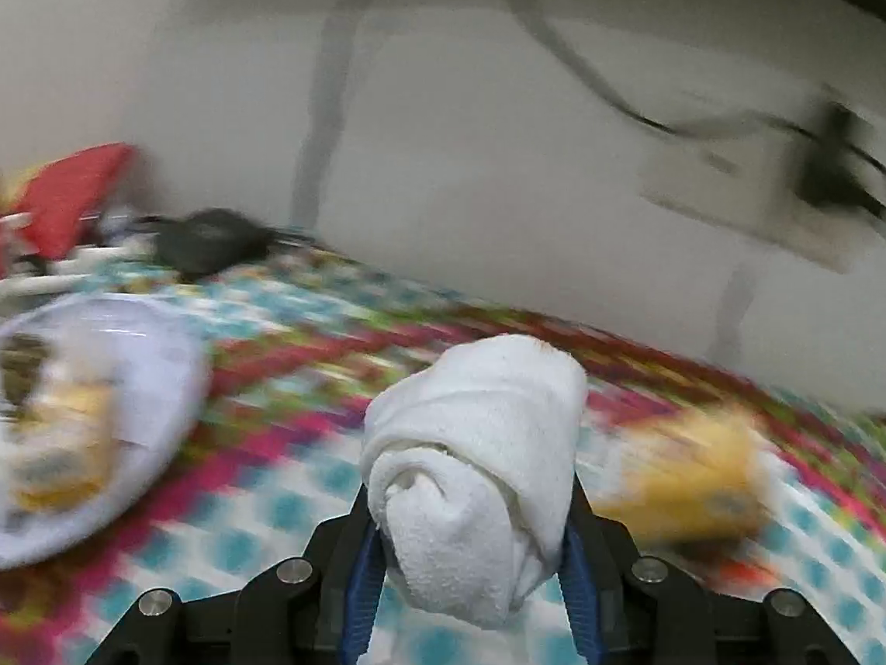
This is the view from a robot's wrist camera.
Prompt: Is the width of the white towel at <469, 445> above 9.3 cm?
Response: No

